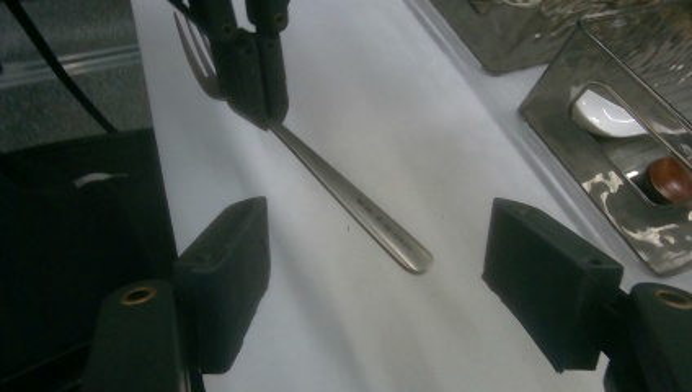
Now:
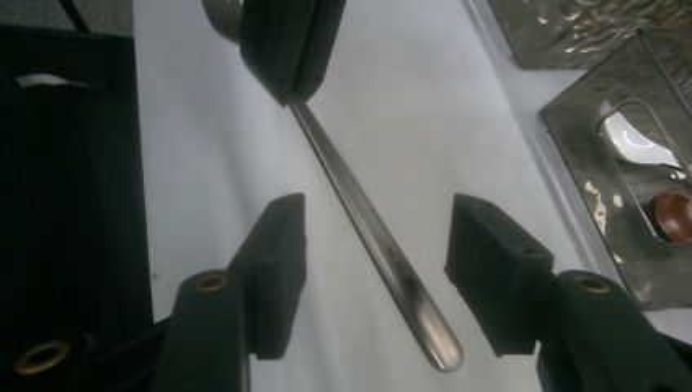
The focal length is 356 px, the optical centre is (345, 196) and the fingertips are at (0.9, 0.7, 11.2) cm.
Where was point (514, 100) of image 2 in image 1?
[491, 105]
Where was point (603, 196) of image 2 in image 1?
[596, 175]
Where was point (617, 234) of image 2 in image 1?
[617, 208]
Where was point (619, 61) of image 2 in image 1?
[571, 51]
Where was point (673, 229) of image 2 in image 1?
[675, 190]
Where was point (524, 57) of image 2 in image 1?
[493, 65]
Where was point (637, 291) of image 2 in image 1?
[648, 258]
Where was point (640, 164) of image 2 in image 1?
[628, 137]
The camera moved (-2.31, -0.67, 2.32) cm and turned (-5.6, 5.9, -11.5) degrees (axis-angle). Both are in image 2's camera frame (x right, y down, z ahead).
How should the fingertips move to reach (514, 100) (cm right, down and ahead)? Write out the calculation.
Same point in image 1: (491, 105)
Lens distortion: small
Corrected for the turn = (491, 105) rotated by (5.6, -5.9, 11.5) degrees = (471, 99)
Shift in x = 471 - 514 = -43 px
Pixels from centre = 471 - 345 = 126 px
Depth = (focal length * move right - pixels from centre * move ahead) / shift = (356 * (-2.31) - 126 * 2.32) / (-43) = (-822.36 - 292.32) / (-43) = -1114.68 / (-43) = 25.9 cm
Right of the camera ≈ 12.4 cm
Down from the camera ≈ -7.0 cm
From the fingertips = (right, down, depth) - fingertips = (12.4, -7.0, 25.9) - (0.9, 0.7, 11.2) = (11.5, -7.7, 14.7) cm
Is that point where the fingertips would close? no
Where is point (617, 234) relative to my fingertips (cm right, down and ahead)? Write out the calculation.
Same point in image 1: (617, 208)
Lens distortion: small
Corrected for the turn = (617, 208) rotated by (5.6, -5.9, 11.5) degrees = (558, 220)
Shift in x = 558 - 617 = -59 px
Pixels from centre = 558 - 345 = 213 px
Depth = (focal length * move right - pixels from centre * move ahead) / shift = (356 * (-2.31) - 213 * 2.32) / (-59) = (-822.36 - 494.16) / (-59) = -1316.52 / (-59) = 22.3 cm
Right of the camera ≈ 17.2 cm
Down from the camera ≈ 2.4 cm
From the fingertips = (right, down, depth) - fingertips = (17.2, 2.4, 22.3) - (0.9, 0.7, 11.2) = (16.3, 1.7, 11.1) cm
Is that point where the fingertips would close? no
